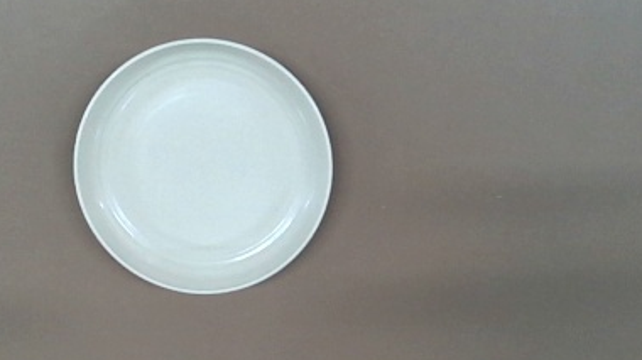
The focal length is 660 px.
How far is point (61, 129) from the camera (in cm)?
52.1
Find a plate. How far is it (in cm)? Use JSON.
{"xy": [203, 156], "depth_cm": 51.8}
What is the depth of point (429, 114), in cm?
50.9
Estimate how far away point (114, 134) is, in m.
0.511
